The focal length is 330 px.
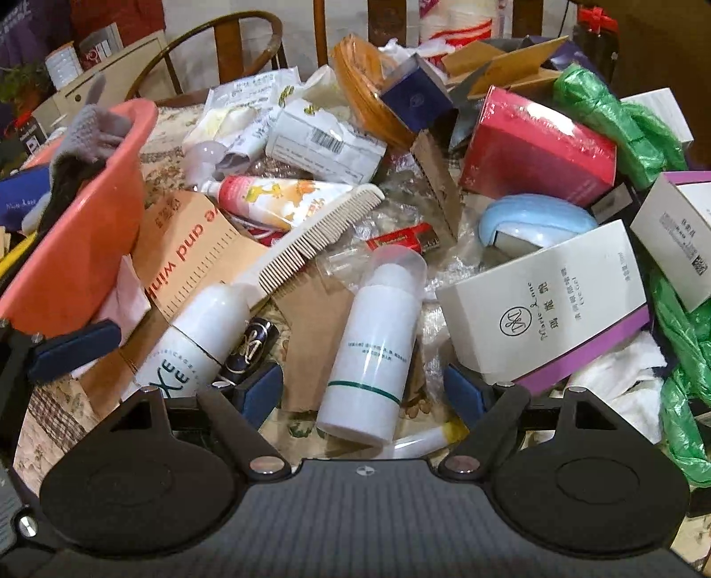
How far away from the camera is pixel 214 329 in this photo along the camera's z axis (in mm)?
158

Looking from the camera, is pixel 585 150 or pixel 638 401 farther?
pixel 585 150

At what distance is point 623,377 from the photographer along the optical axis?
117mm

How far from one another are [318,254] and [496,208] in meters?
0.12

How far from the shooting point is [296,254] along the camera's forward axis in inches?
8.15

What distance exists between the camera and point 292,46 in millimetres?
1067

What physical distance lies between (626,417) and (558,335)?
0.174 feet

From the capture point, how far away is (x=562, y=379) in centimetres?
14.2

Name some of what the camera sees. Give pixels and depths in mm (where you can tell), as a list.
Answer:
- clear-capped white pump bottle (376, 347)
- cream comb (320, 240): 209 mm
- pink basin (85, 249): 154 mm

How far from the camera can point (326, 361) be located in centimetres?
17.8

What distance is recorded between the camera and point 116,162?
14.9cm

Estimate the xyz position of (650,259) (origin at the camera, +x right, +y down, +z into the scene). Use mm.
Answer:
(166, -16, 141)

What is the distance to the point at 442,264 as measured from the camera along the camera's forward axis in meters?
0.21

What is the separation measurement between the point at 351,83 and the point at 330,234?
0.420ft

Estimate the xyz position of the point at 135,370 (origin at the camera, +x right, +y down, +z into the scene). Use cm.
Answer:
(-15.3, 5.5, 17.8)

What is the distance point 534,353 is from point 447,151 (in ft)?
0.62

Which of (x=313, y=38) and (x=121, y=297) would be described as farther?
(x=313, y=38)

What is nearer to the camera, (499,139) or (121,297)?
(499,139)
